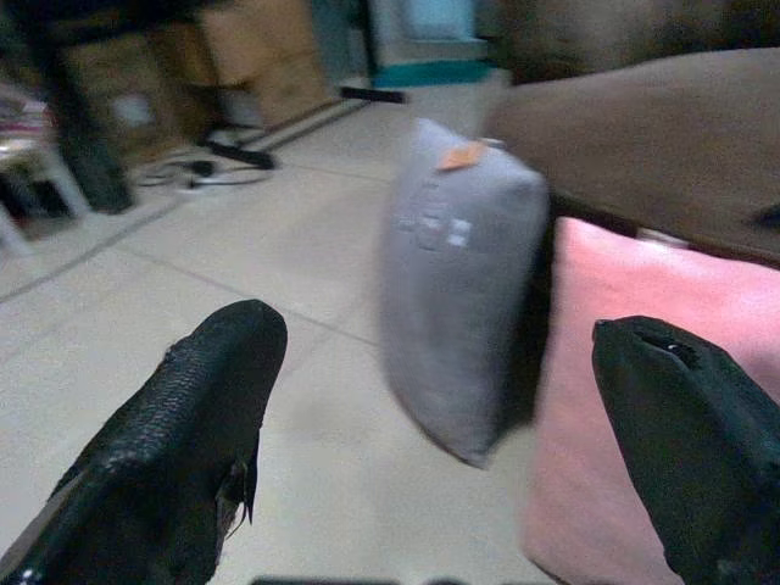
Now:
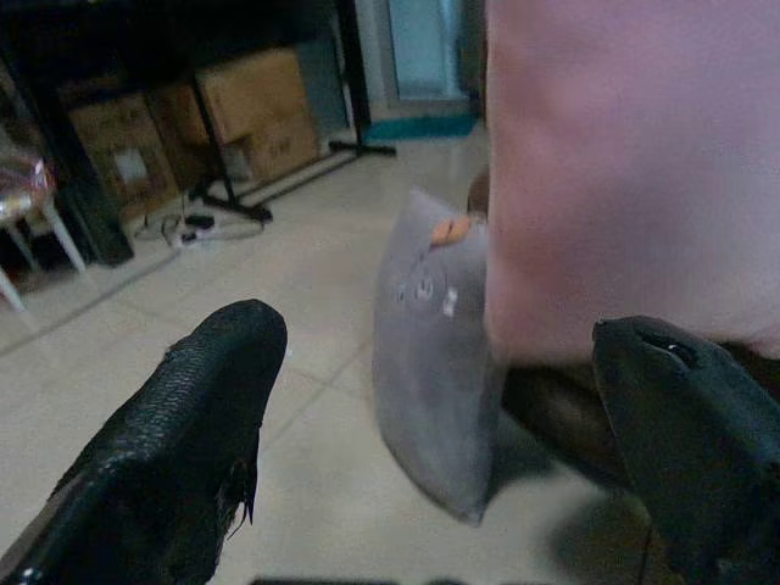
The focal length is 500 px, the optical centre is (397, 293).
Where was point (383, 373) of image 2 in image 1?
[388, 312]
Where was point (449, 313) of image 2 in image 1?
[456, 244]
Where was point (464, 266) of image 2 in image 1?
[476, 192]
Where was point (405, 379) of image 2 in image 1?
[410, 317]
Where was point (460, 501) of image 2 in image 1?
[466, 445]
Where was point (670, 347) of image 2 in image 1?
on the gripper
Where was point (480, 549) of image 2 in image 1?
[486, 490]
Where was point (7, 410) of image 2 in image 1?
[13, 352]
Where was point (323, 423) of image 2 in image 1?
[328, 367]
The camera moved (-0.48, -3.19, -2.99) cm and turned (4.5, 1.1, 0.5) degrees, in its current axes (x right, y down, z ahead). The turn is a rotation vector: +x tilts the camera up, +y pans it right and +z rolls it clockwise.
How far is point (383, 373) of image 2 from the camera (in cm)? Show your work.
Match in image 1: (388, 312)
Lens distortion: small
Without the rotation = (388, 312) rotated by (-4.5, -1.1, -0.5) degrees = (379, 352)
Shift in y = 352 - 373 = -21 px
Pixels from centre = 352 - 293 = 59 px
Depth = (focal length * move down - pixels from centre * move ahead) / shift = (500 * (-3.19) - 59 * (-2.99)) / (-21) = (-1595 - (-176.41)) / (-21) = -1418.59 / (-21) = 67.6 cm
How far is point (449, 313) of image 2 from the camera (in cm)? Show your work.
Match in image 1: (456, 244)
Lens distortion: small
Without the rotation = (456, 244) rotated by (-4.5, -1.1, -0.5) degrees = (446, 283)
Shift in y = 283 - 313 = -30 px
Pixels from centre = 283 - 293 = -10 px
Depth = (focal length * move down - pixels from centre * move ahead) / shift = (500 * (-3.19) - (-10) * (-2.99)) / (-30) = (-1595 - 29.9) / (-30) = -1624.9 / (-30) = 54.2 cm
